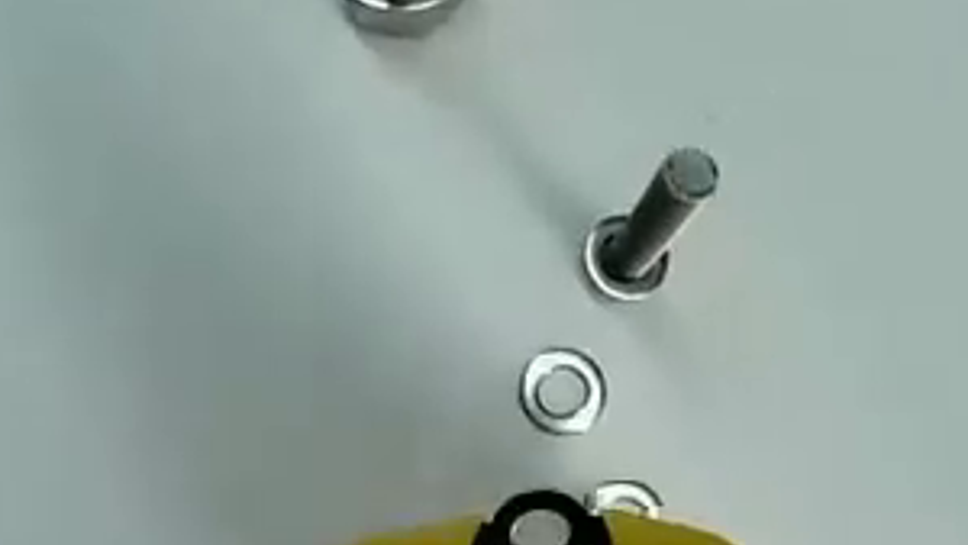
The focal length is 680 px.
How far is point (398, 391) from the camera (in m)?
0.15
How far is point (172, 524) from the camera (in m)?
0.14
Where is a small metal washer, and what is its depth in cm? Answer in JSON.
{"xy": [556, 366], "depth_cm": 15.1}
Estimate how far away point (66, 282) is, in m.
0.15
